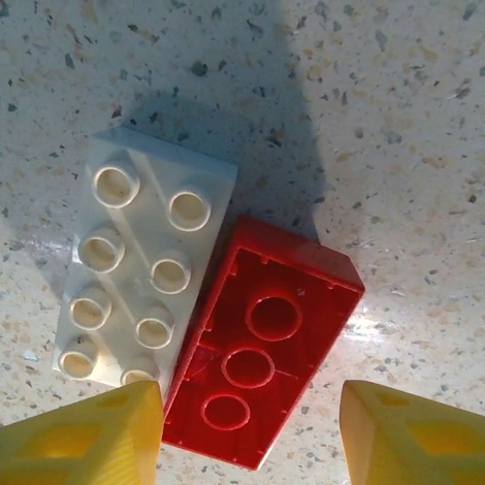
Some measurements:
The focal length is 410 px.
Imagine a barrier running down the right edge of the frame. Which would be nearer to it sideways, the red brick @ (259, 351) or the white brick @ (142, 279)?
the red brick

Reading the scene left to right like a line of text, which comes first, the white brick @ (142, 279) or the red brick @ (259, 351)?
the white brick

